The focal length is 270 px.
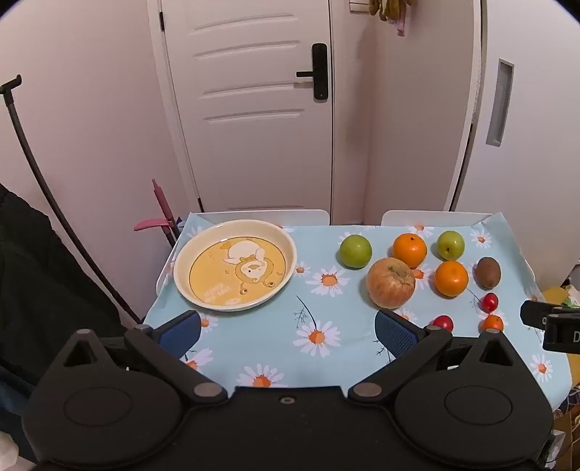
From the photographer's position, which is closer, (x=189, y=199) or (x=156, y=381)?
(x=156, y=381)

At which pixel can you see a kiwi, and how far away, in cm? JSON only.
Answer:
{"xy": [488, 272], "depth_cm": 36.6}

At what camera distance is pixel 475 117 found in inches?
16.15

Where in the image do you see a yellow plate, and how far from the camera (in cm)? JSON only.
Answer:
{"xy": [181, 279], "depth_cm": 40.5}

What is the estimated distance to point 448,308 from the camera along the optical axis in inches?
14.20

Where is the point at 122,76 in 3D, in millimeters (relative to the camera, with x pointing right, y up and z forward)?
(-652, 684, 749)

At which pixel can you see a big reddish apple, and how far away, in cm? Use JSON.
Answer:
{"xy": [390, 283], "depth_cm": 33.5}

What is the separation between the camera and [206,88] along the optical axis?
1.07 meters

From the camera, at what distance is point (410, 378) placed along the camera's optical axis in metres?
0.06

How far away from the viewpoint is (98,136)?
0.70m

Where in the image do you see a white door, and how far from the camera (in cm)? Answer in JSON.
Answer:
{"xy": [250, 108], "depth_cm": 115.0}

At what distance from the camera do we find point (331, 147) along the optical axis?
1.27 metres

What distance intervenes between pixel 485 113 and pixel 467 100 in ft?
0.18

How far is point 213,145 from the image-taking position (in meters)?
1.28

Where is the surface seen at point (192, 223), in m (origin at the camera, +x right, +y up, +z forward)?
(-0.181, 0.051, 0.488)

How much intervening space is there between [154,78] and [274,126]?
25.58 inches

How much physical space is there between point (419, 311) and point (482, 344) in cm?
32.3

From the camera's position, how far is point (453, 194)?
0.55 m

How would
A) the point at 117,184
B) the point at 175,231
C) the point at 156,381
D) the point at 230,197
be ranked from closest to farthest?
the point at 156,381
the point at 175,231
the point at 117,184
the point at 230,197

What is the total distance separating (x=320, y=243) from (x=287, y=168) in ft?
3.19

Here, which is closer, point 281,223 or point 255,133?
point 281,223

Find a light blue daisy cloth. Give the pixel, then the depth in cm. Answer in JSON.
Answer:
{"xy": [311, 290], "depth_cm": 41.0}
